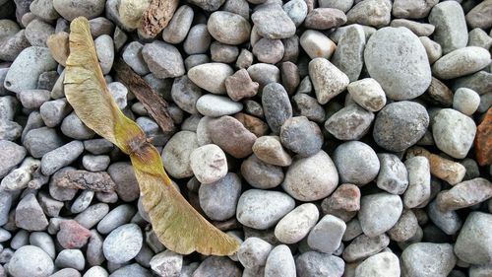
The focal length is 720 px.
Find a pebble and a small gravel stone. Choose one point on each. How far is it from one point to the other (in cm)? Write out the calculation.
Pebble: pixel (398, 63), depth ~ 20.3 cm
Small gravel stone: pixel (263, 208), depth ~ 20.1 cm
Gap in the image plane ~ 5.6 cm
Depth gap = 20.3 - 20.1 = 0.2 cm
Distance = sqrt(gap in the image plane**2 + depth gap**2) = sqrt(5.6**2 + 0.2**2) = 5.6 cm
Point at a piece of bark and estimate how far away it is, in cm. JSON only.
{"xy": [145, 96], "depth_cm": 21.6}
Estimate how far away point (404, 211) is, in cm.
20.2
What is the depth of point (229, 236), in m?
0.204
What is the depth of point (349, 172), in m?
0.201
